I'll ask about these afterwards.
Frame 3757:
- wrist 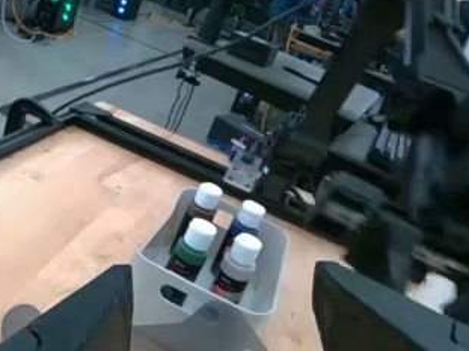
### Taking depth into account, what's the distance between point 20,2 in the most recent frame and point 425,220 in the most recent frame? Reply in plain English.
The distance is about 468.6 centimetres.

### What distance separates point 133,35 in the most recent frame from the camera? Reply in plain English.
The depth is 526.2 centimetres.

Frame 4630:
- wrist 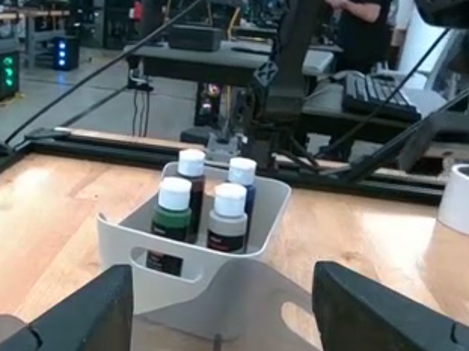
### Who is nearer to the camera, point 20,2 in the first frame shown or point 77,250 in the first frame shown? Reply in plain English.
Point 77,250 in the first frame shown is the nearer one.

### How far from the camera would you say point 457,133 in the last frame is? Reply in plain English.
34.6 centimetres.

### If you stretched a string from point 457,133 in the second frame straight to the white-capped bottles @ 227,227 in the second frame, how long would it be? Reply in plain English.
Best guess: 18.5 centimetres.

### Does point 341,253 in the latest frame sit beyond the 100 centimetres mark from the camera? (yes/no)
no

